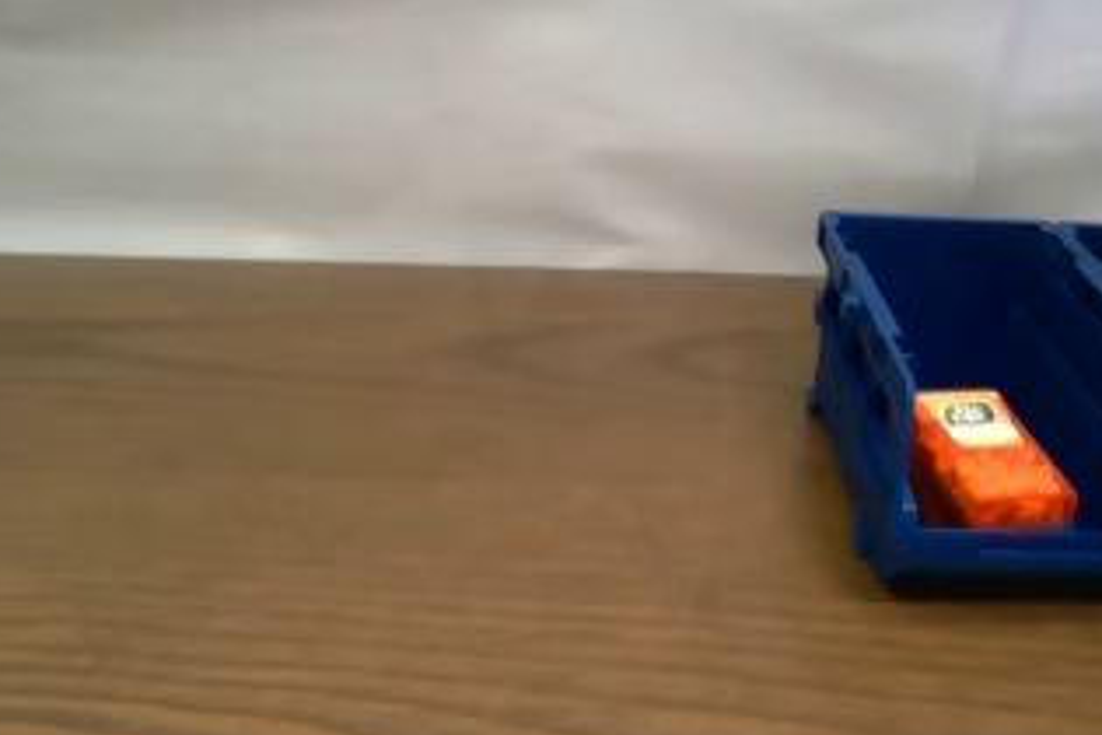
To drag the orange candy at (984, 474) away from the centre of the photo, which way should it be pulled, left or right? Right.
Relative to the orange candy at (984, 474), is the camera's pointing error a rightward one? No.
